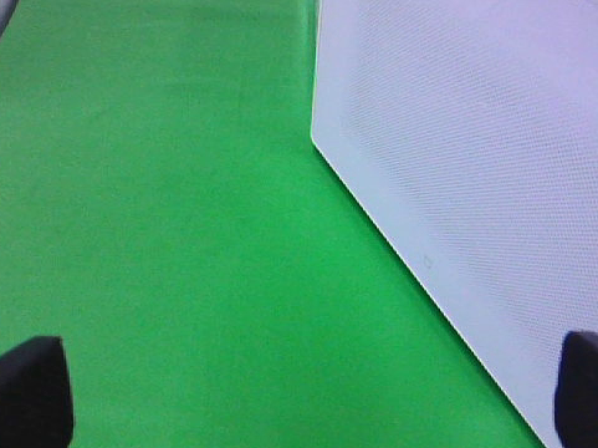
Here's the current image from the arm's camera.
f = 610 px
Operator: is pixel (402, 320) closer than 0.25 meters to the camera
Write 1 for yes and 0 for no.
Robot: 0
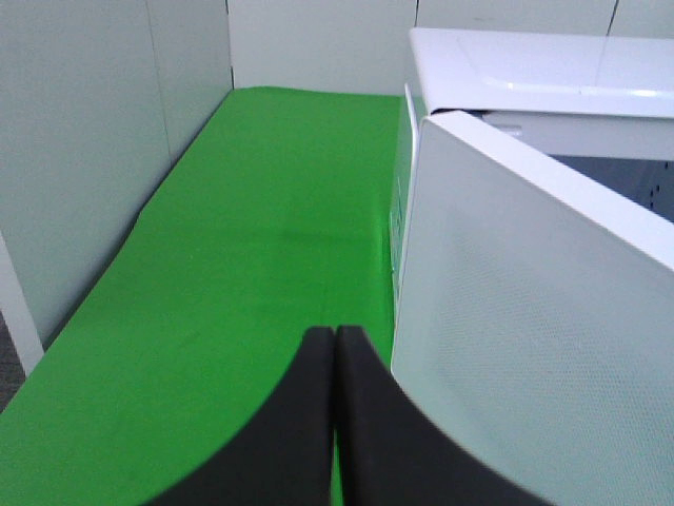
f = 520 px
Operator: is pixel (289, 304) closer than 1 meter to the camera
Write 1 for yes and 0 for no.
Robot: 1
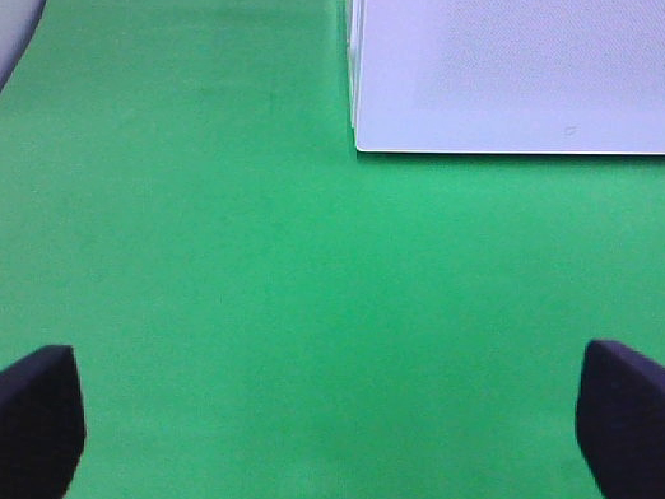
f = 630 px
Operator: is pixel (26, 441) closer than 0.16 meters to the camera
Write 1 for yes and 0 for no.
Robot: 1
